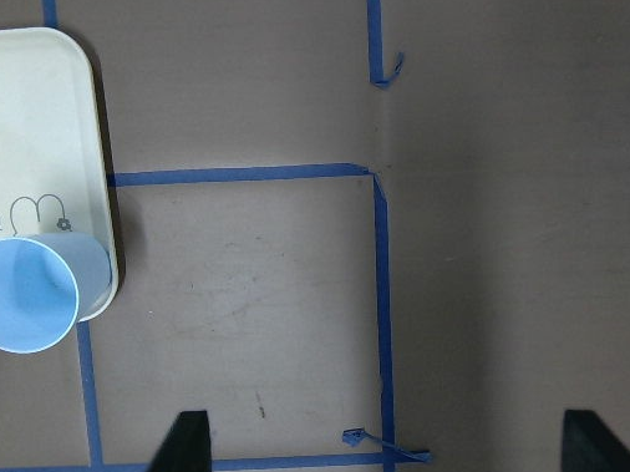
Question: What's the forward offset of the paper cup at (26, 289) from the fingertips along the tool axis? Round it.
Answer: roughly 0.26 metres

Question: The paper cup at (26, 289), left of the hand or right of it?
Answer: left

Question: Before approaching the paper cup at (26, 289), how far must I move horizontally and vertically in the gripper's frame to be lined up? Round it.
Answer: left by 0.25 metres and down by 0.03 metres

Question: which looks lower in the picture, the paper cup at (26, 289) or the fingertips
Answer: the fingertips

